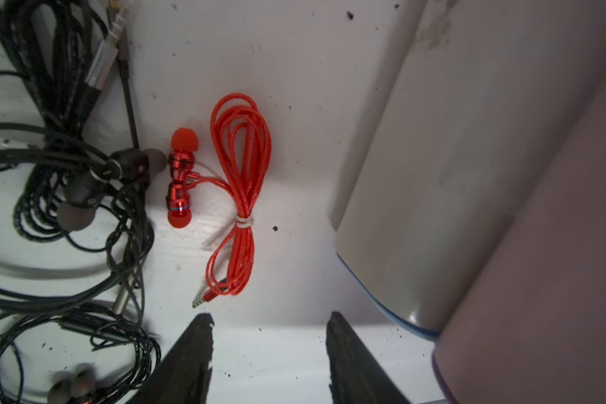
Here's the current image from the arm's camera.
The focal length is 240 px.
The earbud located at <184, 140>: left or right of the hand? For the earbud located at <184, 140>, it's left.
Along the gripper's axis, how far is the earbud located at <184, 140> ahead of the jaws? The earbud located at <184, 140> is 4.7 cm ahead.
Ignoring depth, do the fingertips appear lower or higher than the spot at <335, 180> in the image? In the image, the fingertips appear lower than the spot at <335, 180>.
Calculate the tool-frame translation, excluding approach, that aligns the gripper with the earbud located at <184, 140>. It's 4.1 cm left and 5.7 cm up.
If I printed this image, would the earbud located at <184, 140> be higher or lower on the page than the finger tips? In the image, the earbud located at <184, 140> appears higher than the finger tips.
